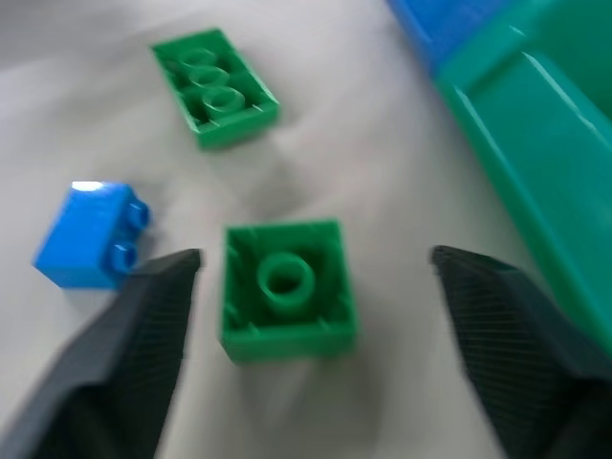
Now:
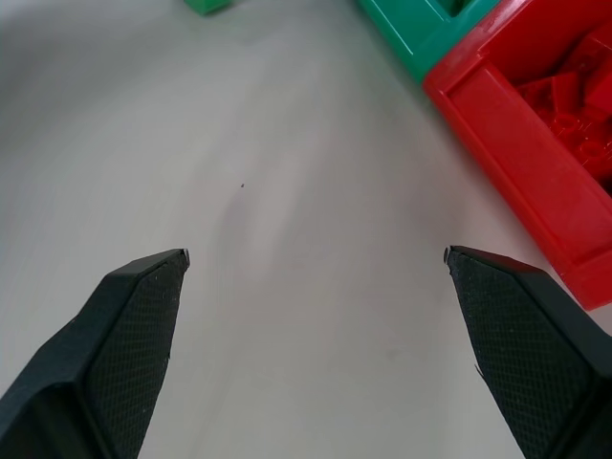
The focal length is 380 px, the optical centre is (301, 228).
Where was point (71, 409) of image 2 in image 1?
on the gripper
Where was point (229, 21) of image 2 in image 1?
[254, 151]
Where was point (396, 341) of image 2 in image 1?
out of view
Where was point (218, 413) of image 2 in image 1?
out of view
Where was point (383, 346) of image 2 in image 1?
out of view
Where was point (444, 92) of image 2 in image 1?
moved
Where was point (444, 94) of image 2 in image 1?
moved
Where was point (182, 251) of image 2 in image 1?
on the gripper
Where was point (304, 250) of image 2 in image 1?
out of view
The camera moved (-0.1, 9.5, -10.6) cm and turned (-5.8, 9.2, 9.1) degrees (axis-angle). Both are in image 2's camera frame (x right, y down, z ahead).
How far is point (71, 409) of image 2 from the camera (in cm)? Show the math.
In image 1: it moves with the camera, so can't triangulate
Depth by eye ≈ 5.5 cm
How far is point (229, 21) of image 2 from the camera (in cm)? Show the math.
In image 1: (254, 151)
Lens distortion: small
Without the rotation = (254, 151) rotated by (5.8, -9.2, -9.1) degrees = (173, 120)
Parallax in y = 120 - 21 = 99 px
Pixels from centre = 120 - 228 = -108 px
Depth = (focal length · move down - pixels from centre · move ahead) / parallax = (380 · 9.5 - (-108) · (-10.6)) / 99 = (3610 - 1144.8) / 99 = 2465.2 / 99 = 24.9 cm
